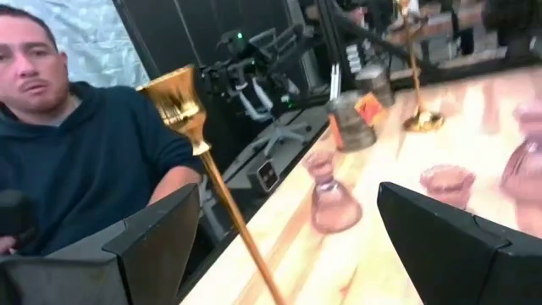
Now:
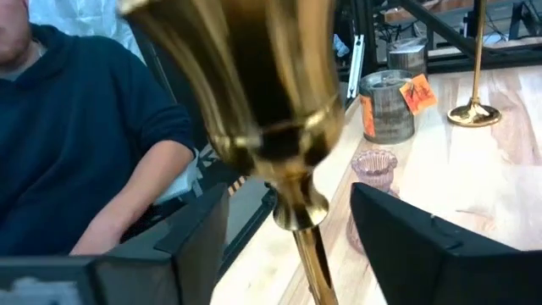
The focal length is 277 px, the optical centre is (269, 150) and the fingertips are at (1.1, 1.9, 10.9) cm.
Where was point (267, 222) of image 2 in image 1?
[251, 221]
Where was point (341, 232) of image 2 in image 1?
[307, 220]
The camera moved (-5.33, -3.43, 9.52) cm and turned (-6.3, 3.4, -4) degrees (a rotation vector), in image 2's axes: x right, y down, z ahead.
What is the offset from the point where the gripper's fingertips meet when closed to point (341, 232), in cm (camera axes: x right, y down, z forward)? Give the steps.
Same point in image 1: (307, 220)
Lens distortion: small
With the camera's turn undone = (307, 220) rotated by (6.3, -3.4, 4) degrees = (286, 190)
Shift in x = 286 − 341 = -55 px
Pixels from centre = 286 − 269 = 17 px
Depth = (focal length × move right − pixels from centre × move ahead) ÷ shift = (277 × (-5.33) − 17 × 9.52) ÷ (-55) = (-1476.41 − 161.84) ÷ (-55) = -1638.25 ÷ (-55) = 29.8 cm
Right of the camera = (x − centre x) × depth ÷ focal length = (341 − 269) × 29.8 ÷ 277 = 7.7 cm
Down from the camera = (y − centre y) × depth ÷ focal length = (232 − 150) × 29.8 ÷ 277 = 8.8 cm
Offset = (right, down, depth) − fingertips = (7.7, 8.8, 29.8) − (1.1, 1.9, 10.9) = (6.6, 6.9, 18.9) cm
Between the fingers? no
